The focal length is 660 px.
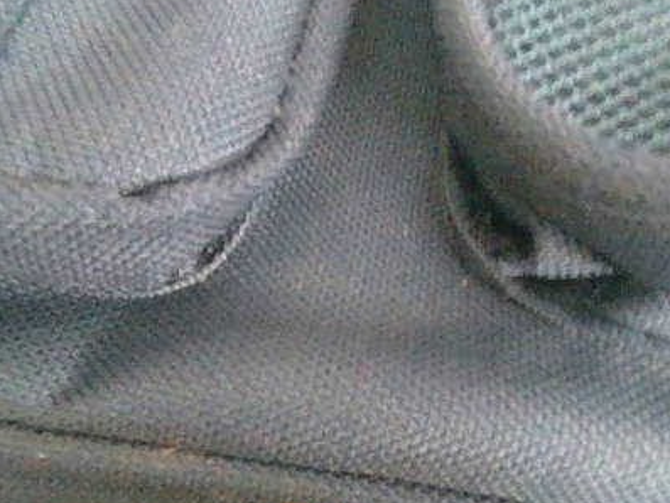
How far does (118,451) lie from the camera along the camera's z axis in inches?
2.71

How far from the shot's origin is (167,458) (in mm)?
69

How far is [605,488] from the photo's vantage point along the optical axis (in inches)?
2.55

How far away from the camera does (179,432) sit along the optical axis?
69mm

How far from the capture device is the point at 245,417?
0.07 meters

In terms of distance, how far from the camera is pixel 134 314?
0.240 feet

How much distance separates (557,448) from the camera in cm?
6.5

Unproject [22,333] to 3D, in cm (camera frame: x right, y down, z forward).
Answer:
(-3.4, 0.9, 6.9)

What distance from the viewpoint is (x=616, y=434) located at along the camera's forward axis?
6.6 centimetres

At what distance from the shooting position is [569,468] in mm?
65

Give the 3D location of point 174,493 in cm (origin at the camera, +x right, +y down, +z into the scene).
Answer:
(-1.8, 2.7, 7.0)
